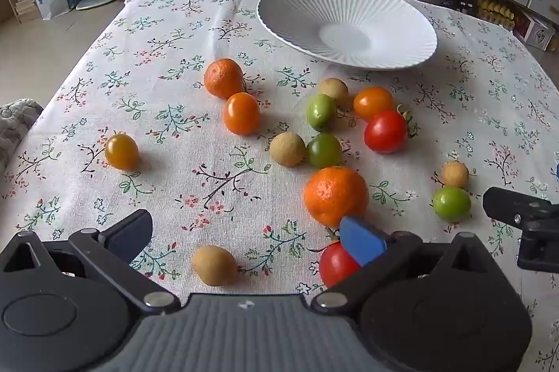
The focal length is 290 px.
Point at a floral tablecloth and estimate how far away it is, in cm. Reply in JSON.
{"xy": [184, 43], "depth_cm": 33.4}
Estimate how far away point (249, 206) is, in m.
0.205
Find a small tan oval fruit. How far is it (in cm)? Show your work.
Location: (214, 264)
Opposite edges: (191, 265), (238, 265)
Size in the image = 238 − 191 = 47 px
True size ≈ 2.8 cm
Distance = focal length × true size / size in the image = 290 × 2.8 / 47 = 17.3 cm
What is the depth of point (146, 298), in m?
0.061
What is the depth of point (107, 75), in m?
0.311
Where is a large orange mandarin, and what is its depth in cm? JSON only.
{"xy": [334, 195], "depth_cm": 16.9}
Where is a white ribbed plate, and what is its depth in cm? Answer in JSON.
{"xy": [347, 21], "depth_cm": 33.6}
